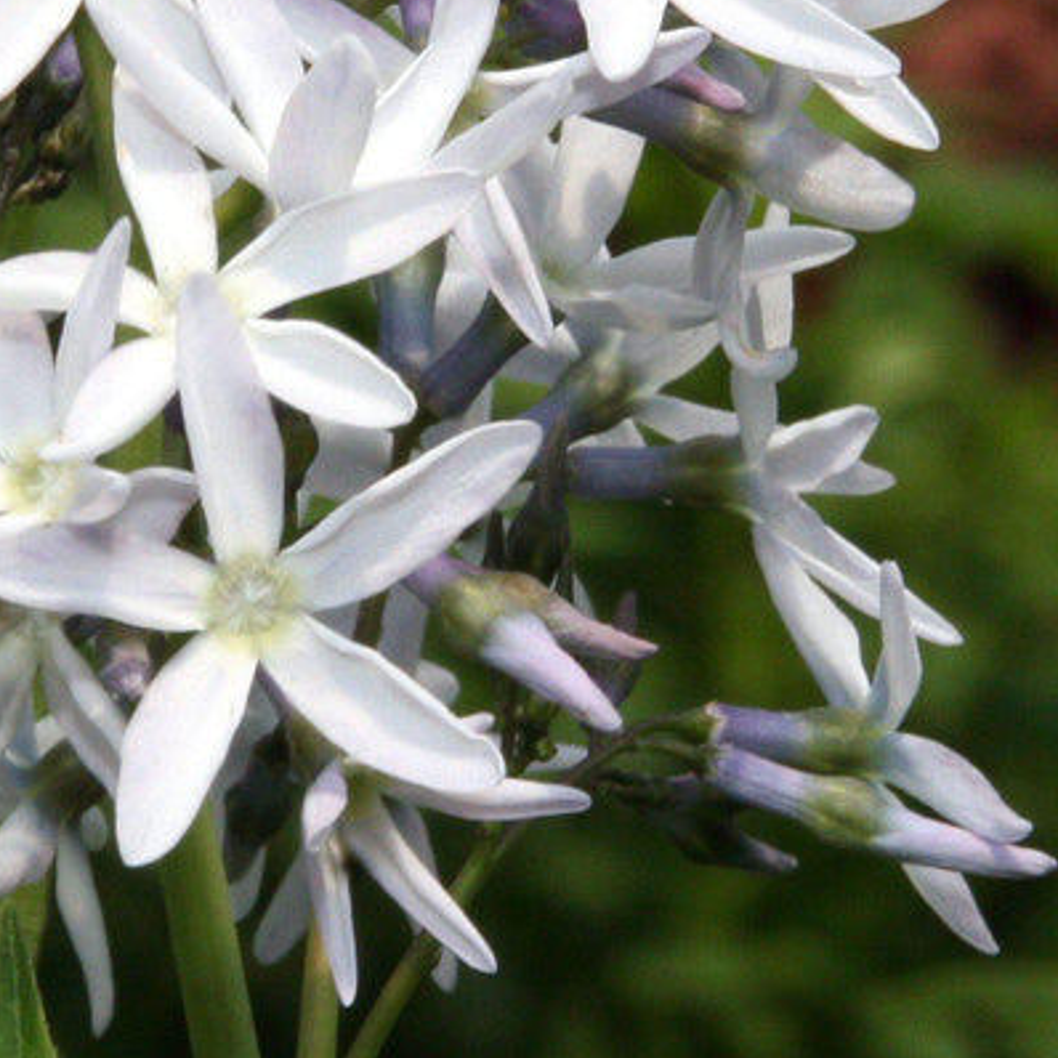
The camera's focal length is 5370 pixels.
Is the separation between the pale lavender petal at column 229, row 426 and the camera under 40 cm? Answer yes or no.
yes
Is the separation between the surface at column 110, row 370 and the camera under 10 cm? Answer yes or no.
no
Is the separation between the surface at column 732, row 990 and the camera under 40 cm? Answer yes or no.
no
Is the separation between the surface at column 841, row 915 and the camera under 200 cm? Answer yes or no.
yes
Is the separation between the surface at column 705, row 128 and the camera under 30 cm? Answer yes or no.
yes
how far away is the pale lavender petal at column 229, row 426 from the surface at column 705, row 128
about 3.2 cm
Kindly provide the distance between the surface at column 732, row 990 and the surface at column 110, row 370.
about 44.9 cm
